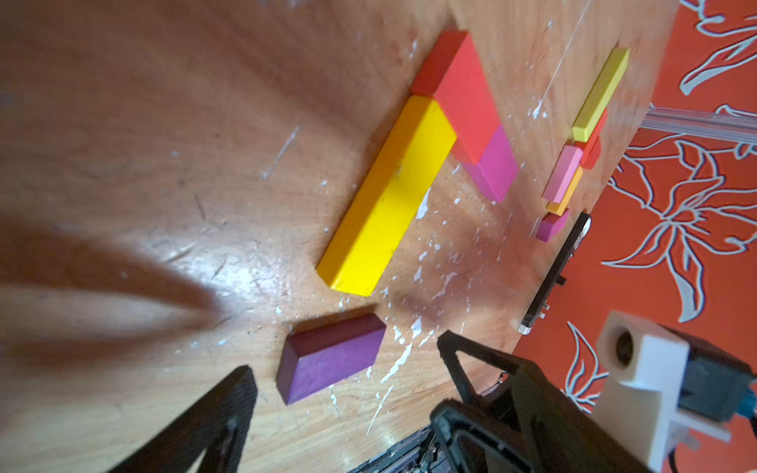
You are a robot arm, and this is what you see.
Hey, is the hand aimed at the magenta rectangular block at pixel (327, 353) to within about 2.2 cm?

No

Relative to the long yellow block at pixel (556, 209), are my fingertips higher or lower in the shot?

Lower

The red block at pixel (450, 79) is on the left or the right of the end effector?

Right

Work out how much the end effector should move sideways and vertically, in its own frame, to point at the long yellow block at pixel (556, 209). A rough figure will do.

Right 23 cm; down 5 cm

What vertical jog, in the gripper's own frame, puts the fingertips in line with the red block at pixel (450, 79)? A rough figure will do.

Up 9 cm

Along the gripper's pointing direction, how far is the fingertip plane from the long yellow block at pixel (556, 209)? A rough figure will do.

About 26 cm

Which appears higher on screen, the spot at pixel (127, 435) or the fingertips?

The fingertips

